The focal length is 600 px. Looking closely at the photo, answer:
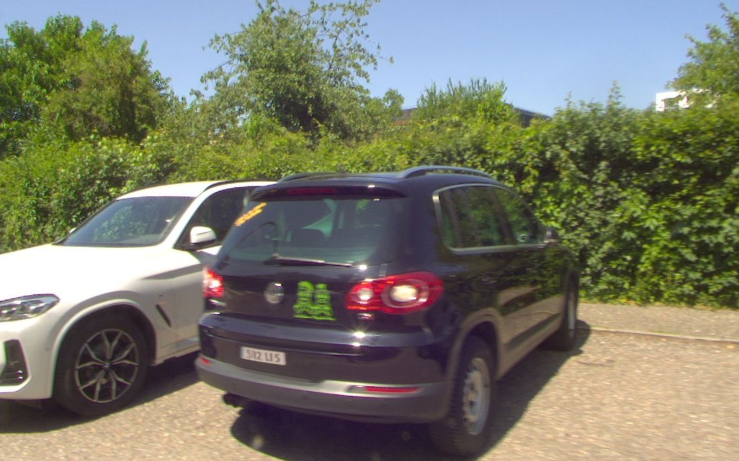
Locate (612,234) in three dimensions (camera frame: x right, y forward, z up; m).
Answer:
(2.98, 7.52, -0.04)

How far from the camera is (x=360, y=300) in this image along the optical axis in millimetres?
3012

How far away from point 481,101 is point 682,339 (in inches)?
898

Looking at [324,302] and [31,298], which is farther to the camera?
[31,298]

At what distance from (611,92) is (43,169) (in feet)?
42.4

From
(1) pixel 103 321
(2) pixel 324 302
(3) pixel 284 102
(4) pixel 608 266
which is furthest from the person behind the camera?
(3) pixel 284 102

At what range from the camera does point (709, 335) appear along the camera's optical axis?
19.7ft

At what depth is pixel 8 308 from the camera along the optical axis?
154 inches

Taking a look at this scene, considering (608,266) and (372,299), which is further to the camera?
(608,266)

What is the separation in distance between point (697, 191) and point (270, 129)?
983 centimetres

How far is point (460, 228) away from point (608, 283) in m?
4.66

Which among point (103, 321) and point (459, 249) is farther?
point (103, 321)

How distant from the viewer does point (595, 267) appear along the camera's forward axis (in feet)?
25.2

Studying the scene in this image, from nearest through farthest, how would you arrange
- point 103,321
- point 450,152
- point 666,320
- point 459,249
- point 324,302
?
point 324,302
point 459,249
point 103,321
point 666,320
point 450,152

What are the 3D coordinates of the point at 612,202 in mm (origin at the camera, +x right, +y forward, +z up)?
(3033, 7661, 337)

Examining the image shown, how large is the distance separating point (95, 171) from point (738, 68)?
468 inches

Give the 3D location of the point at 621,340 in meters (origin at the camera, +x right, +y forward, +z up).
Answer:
(2.50, 6.10, -1.06)

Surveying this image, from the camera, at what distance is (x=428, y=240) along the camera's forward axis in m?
3.28

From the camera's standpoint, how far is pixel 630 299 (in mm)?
7560

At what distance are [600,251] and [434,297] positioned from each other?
209 inches

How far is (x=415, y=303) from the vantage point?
3204 millimetres

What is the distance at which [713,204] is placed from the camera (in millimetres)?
7097

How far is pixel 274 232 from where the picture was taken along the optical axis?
3.90 m
